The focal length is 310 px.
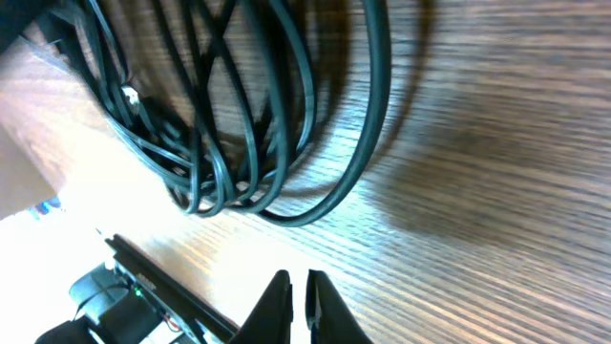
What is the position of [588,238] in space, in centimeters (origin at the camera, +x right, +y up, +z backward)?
(5.9, -1.4, -6.3)

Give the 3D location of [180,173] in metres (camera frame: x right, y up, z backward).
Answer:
(-0.061, -0.001, -0.154)

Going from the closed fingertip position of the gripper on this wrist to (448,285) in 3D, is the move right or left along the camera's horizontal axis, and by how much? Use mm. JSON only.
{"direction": "right", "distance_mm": 45}

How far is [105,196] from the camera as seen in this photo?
15.01 inches

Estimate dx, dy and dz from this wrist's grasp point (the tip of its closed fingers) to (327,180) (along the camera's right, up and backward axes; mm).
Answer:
(9, 32, -7)

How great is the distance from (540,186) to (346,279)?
0.087m

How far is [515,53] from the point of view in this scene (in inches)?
2.09

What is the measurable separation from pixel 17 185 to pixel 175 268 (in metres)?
0.627

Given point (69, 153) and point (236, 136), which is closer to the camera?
point (236, 136)

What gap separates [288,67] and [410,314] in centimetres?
10.0

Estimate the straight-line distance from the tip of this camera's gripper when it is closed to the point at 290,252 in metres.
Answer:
0.056

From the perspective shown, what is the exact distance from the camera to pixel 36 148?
53.1cm

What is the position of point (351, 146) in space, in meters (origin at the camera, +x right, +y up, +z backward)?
(0.014, 0.007, -0.088)

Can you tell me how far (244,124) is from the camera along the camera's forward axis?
0.105m

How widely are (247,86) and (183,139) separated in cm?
6.1

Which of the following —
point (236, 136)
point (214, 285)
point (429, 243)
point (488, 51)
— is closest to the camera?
point (488, 51)

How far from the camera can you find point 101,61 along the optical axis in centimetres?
14.8

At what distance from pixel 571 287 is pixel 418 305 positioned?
50 mm

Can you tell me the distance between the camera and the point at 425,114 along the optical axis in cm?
6.9

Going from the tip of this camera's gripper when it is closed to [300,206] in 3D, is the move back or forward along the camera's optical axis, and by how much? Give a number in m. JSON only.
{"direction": "forward", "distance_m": 0.027}

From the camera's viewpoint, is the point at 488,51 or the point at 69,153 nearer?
the point at 488,51

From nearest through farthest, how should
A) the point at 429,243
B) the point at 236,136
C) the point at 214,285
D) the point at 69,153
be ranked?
the point at 429,243 → the point at 236,136 → the point at 214,285 → the point at 69,153

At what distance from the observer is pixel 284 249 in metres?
0.152

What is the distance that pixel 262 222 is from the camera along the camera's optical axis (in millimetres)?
150

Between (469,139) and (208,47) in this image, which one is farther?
(208,47)

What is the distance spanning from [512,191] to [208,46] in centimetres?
9.6

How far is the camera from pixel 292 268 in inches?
6.25
